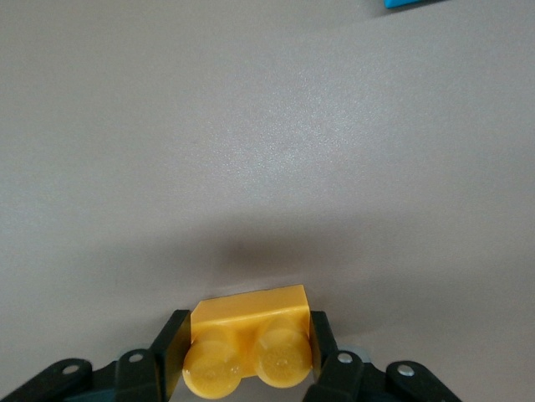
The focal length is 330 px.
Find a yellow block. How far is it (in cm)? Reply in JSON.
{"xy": [246, 334], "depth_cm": 15.3}
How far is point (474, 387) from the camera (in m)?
0.19
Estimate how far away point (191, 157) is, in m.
0.19
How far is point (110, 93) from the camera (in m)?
0.19
